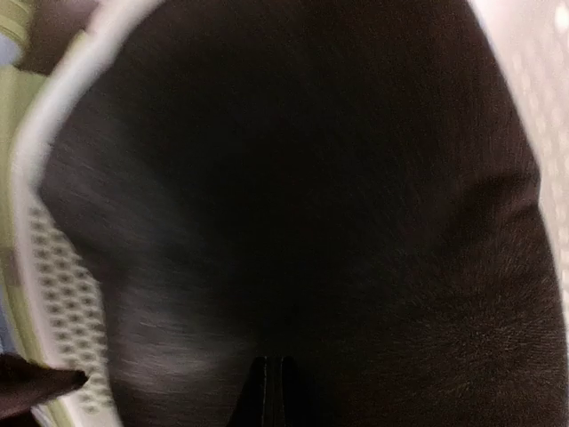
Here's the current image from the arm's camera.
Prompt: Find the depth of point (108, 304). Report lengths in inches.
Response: about 6 in

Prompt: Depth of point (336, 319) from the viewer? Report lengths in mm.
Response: about 126 mm

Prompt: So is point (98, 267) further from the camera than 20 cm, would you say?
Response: no

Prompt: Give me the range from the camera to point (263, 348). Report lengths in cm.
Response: about 13 cm

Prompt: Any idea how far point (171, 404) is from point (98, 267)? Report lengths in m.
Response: about 0.09 m

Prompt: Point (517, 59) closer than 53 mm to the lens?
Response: no

